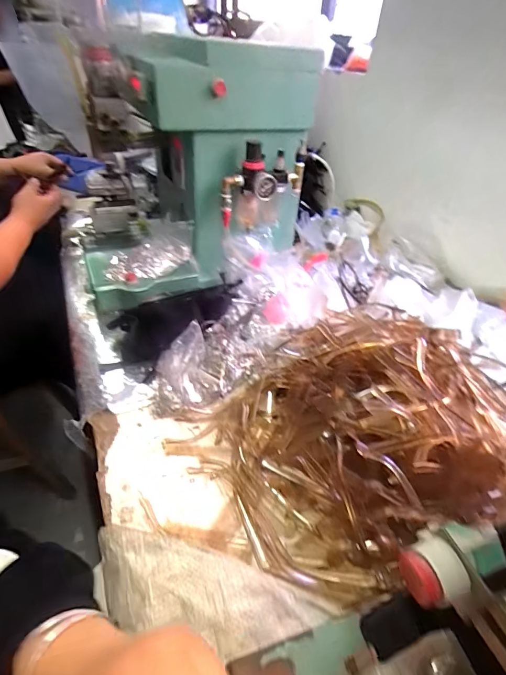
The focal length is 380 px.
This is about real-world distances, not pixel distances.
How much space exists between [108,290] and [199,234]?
20.0cm

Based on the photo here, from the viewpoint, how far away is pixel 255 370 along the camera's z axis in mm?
638

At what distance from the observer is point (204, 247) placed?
0.750 metres

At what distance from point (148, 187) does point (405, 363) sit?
25.19 inches

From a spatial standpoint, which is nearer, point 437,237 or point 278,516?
point 278,516

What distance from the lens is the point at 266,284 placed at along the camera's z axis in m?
0.756

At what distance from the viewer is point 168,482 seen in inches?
19.16

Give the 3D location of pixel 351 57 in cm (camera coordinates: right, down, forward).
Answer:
(28.0, -79.4, 107.3)

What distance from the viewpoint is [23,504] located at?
110.2 centimetres

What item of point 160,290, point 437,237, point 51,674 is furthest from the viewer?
point 437,237

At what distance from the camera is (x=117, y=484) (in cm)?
47.6

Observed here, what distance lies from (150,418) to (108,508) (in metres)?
0.137

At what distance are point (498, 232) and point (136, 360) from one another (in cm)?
90.2

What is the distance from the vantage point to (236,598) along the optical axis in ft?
1.221

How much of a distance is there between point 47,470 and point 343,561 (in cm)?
103.4

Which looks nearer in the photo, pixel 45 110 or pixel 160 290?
pixel 160 290

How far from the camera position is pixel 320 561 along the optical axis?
1.370 ft

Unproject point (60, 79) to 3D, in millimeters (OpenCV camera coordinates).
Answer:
(-524, -702, 1031)

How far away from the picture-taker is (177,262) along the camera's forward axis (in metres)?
0.763

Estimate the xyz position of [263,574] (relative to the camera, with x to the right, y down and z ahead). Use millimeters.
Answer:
(11, 245, 392)

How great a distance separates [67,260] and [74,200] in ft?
0.997

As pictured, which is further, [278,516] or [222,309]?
[222,309]

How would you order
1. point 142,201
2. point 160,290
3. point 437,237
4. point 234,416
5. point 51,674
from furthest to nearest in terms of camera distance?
1. point 437,237
2. point 142,201
3. point 160,290
4. point 234,416
5. point 51,674
